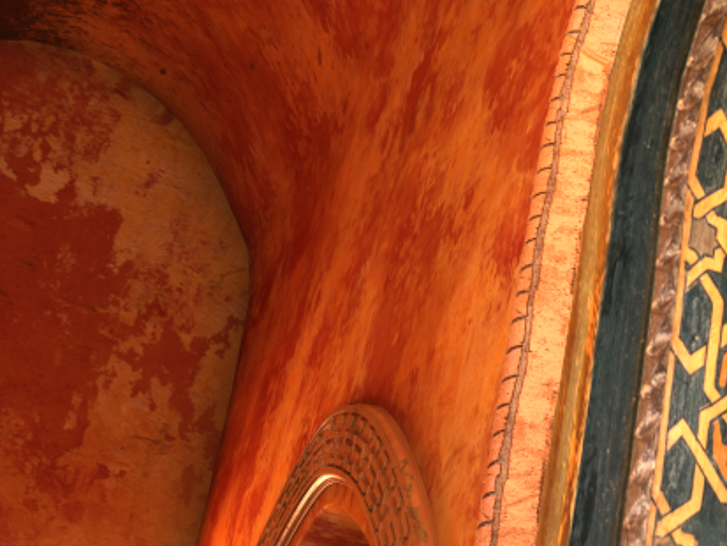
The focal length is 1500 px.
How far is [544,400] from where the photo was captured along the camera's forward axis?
2.86 metres

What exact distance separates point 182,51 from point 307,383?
2.35m

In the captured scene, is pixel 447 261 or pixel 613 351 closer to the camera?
pixel 613 351

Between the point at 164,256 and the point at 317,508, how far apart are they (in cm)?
299

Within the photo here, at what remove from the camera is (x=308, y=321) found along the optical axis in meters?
5.81

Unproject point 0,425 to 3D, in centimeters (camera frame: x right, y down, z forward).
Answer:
(-151, 68, 703)

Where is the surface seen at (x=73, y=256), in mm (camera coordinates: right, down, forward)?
(-1270, -49, 7391)

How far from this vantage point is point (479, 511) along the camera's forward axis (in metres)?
3.05

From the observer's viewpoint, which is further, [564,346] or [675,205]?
[675,205]

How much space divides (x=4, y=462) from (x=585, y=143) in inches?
176

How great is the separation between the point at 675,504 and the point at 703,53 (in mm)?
975

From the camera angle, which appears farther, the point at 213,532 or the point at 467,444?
the point at 213,532

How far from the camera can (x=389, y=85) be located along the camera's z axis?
5.48 metres

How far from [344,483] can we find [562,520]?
170cm

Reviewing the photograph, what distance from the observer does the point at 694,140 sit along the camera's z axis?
3.16m

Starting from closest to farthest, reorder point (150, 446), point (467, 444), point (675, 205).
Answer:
point (675, 205) → point (467, 444) → point (150, 446)

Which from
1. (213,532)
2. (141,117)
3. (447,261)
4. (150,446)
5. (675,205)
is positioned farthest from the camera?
(141,117)

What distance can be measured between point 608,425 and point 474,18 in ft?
6.32

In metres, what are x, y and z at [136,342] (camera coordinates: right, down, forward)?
(-1.00, 0.33, 7.32)

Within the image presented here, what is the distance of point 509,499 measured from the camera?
9.12 ft

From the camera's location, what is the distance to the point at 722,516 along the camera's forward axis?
9.42 ft

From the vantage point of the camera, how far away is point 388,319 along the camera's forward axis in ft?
14.7

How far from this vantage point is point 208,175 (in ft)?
25.3
